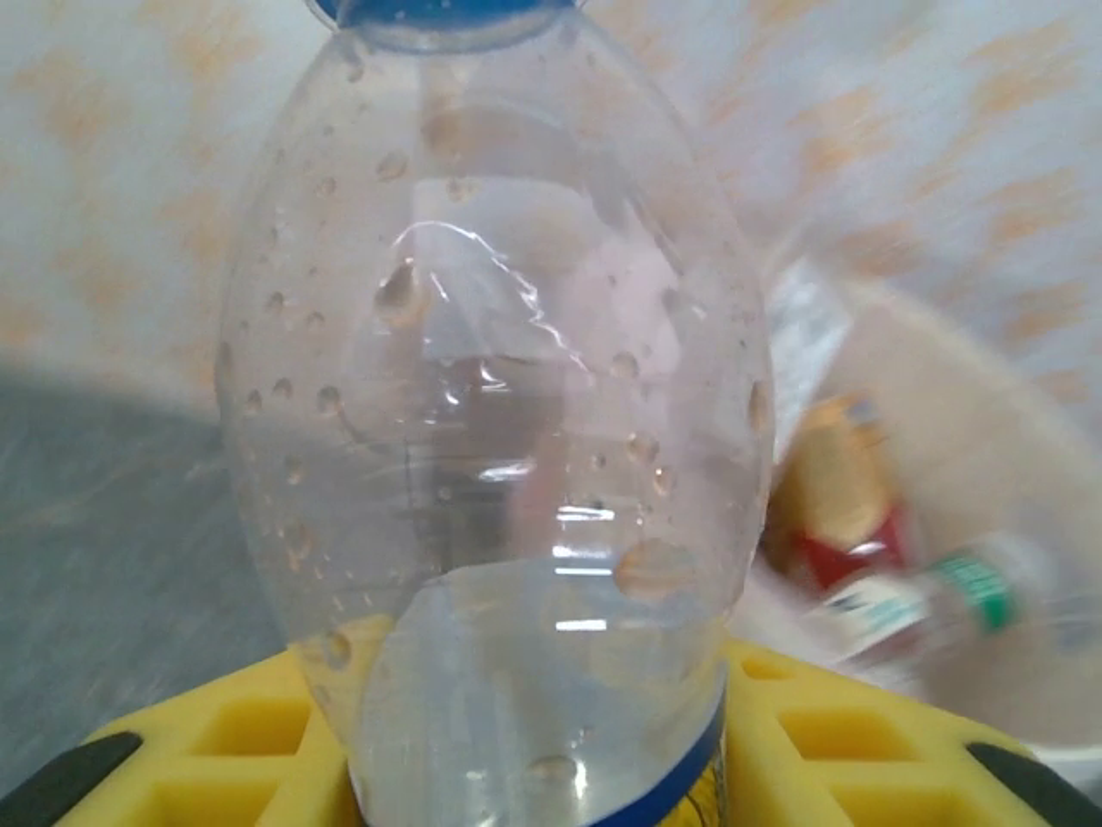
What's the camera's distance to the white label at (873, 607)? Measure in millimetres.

I'd estimate 296 mm.

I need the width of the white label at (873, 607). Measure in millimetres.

30 mm wide.

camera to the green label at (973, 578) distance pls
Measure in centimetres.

Looks like 31.7 cm.

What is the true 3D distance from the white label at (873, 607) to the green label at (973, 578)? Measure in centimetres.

Looks like 6.2 cm.

